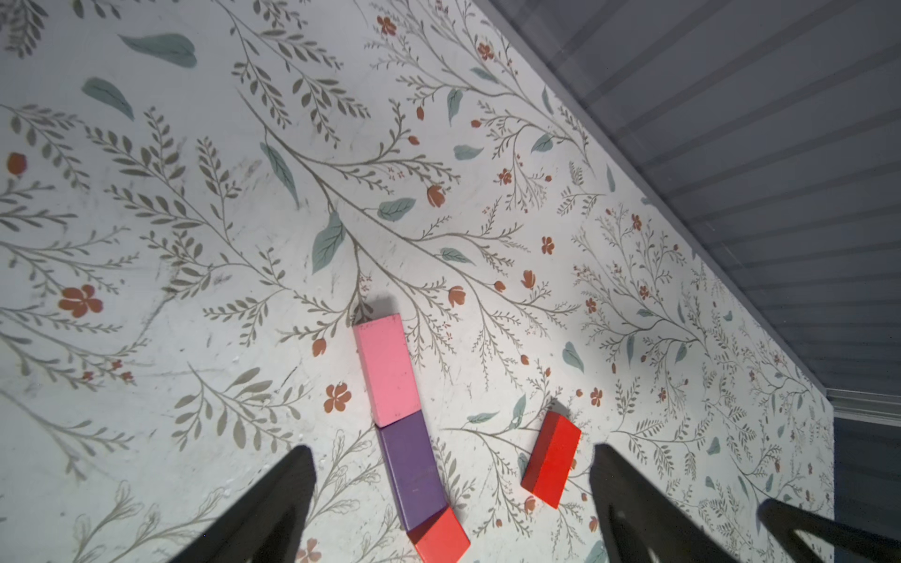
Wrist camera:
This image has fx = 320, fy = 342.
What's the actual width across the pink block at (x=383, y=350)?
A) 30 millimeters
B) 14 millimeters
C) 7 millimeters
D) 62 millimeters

A)

